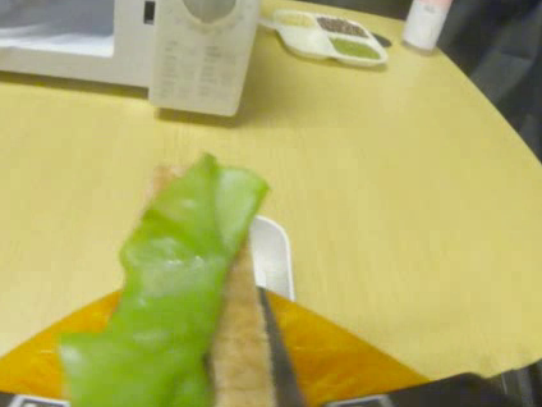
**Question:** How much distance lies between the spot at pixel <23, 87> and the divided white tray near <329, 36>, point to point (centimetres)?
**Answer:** About 42.4 centimetres

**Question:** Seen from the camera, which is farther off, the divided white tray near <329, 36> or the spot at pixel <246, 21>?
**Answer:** The divided white tray near <329, 36>

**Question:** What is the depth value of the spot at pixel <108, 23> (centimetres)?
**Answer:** About 31.6 centimetres

